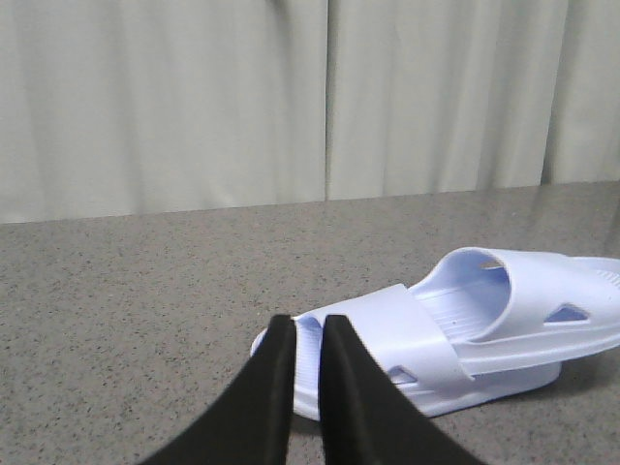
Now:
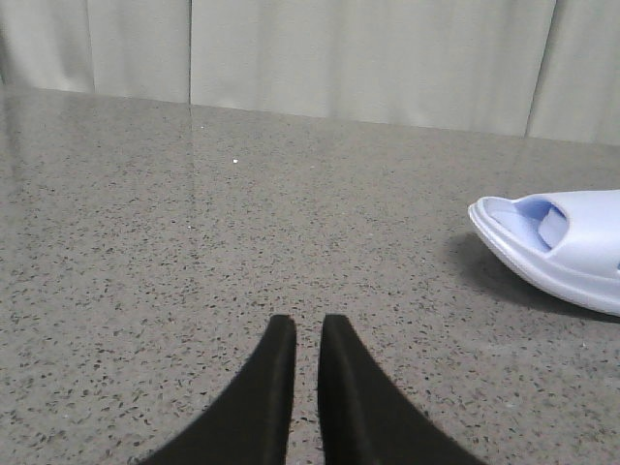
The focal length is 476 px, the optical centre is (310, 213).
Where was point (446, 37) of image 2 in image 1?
[236, 125]
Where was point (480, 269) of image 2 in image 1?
hidden
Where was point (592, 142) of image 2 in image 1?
[381, 196]
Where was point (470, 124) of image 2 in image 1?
[276, 197]
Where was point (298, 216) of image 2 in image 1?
[90, 378]
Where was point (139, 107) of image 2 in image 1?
out of view
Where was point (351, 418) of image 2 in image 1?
on the gripper
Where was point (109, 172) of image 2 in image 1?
out of view
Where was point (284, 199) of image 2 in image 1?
[75, 355]
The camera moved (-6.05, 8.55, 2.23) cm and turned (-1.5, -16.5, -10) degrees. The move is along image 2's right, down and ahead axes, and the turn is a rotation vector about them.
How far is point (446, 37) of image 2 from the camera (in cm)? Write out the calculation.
Match in image 1: (236, 125)
Lens distortion: small
Corrected for the turn = (236, 125) rotated by (1.5, 16.5, 10) degrees = (391, 112)
Disparity in y = 112 - 37 = 75 px
Pixels from centre = 112 - 213 = -101 px
Depth = (focal length * move down - pixels from centre * move ahead) / disparity = (476 * 8.55 - (-101) * 2.23) / 75 = (4069.8 - (-225.23)) / 75 = 4295.03 / 75 = 57.3 cm
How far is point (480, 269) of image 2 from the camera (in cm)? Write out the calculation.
Match in image 1: hidden, so can't triangulate
Depth by eye ≈ 30.9 cm
